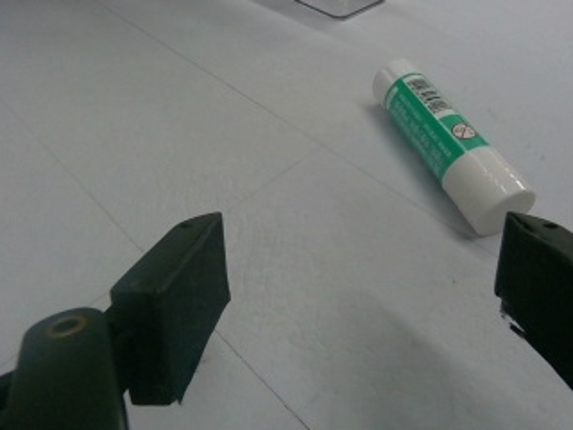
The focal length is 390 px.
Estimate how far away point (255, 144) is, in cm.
18.7
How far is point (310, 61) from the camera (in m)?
0.237
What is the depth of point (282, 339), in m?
0.128
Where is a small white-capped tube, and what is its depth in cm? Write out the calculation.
Location: (487, 189)
Endpoints: (426, 163), (470, 126)
Span in pixels = √((470 − 426)² + (163 − 126)²) = 57 px
Real span ≈ 2.3 cm
Depth = focal length × real span / span in pixels = 390 × 2.3 / 57 = 15.7 cm
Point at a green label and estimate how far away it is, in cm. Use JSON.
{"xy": [443, 137], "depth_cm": 16.2}
